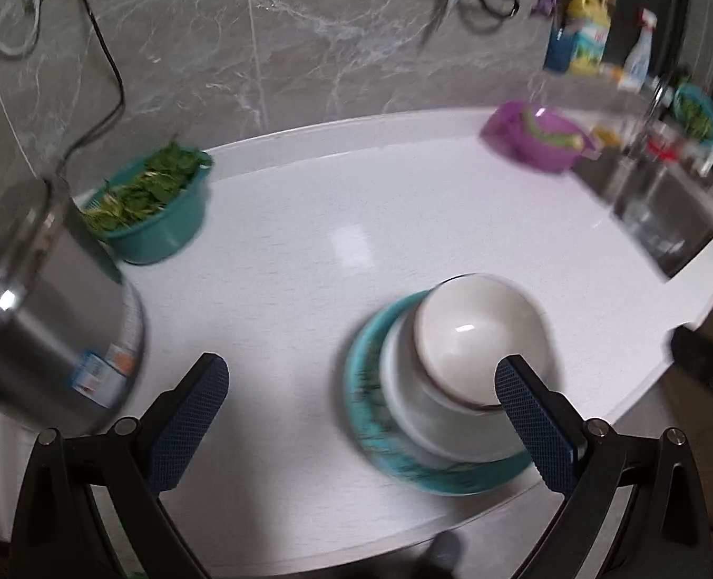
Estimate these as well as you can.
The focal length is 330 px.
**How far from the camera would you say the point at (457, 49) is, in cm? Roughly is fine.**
~46 cm

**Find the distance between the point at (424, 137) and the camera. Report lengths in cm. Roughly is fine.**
~58 cm

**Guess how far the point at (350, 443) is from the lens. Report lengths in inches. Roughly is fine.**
~10 in

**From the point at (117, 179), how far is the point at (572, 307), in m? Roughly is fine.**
~0.70 m

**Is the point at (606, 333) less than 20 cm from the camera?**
no

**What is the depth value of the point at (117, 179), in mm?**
~407 mm

